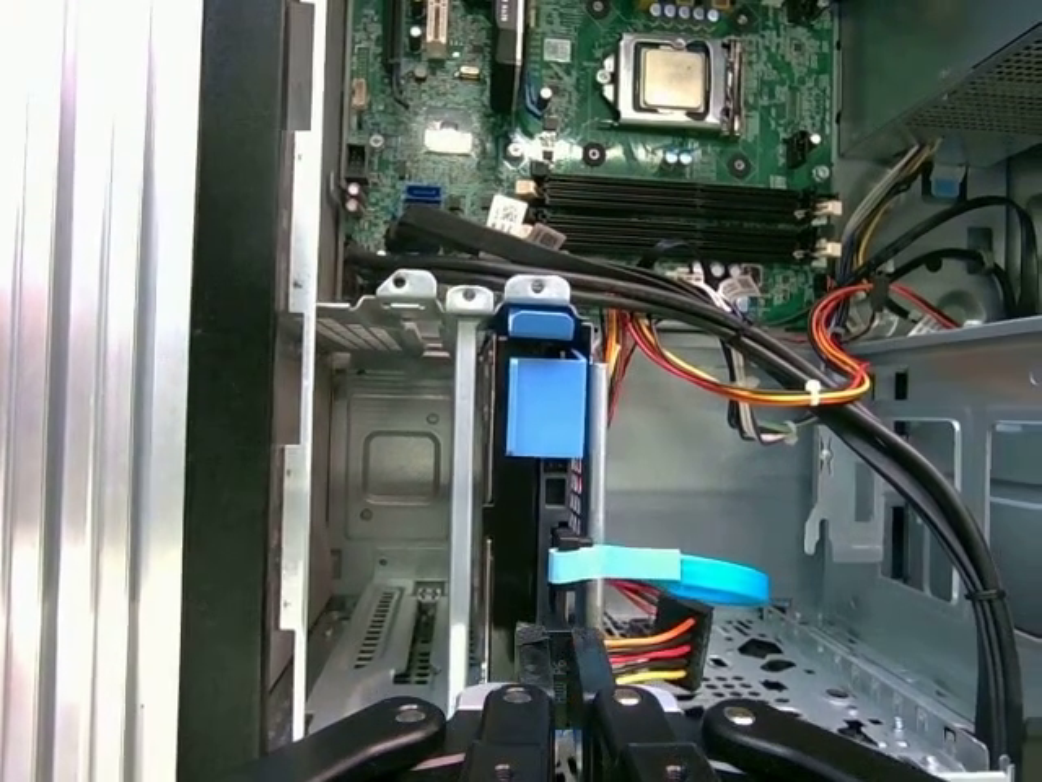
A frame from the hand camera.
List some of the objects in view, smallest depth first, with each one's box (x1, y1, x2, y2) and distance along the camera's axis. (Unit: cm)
1. blue pull strap: [549, 544, 770, 606]; 16.7 cm
2. red and yellow wire: [604, 582, 695, 684]; 18.1 cm
3. black power connector: [653, 593, 713, 692]; 18.5 cm
4. black cable bundle: [347, 207, 1022, 767]; 24.8 cm
5. red and yellow wire: [604, 283, 957, 407]; 26.1 cm
6. red and yellow wire: [602, 310, 635, 424]; 27.3 cm
7. green motherboard: [342, 0, 835, 319]; 31.0 cm
8. black cable bundle: [837, 196, 1042, 316]; 33.3 cm

